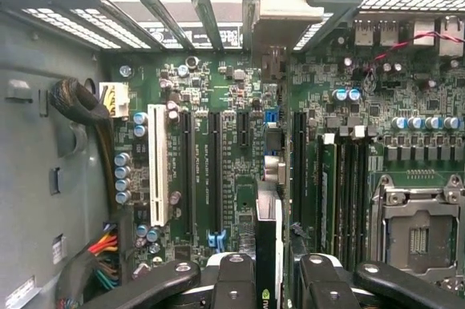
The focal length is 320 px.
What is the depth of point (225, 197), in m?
0.24
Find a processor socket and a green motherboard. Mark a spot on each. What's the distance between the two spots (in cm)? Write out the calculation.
Processor socket: at (417, 233), depth ~ 24.3 cm
Green motherboard: at (201, 149), depth ~ 23.3 cm
Offset in the image plane ~ 17.8 cm
Depth offset = 24.3 - 23.3 = 1.0 cm
Distance = sqrt(offset in the image plane**2 + depth offset**2) = sqrt(17.8**2 + 1.0**2) = 17.8 cm
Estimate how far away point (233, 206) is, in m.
0.24
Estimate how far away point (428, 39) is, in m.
0.20
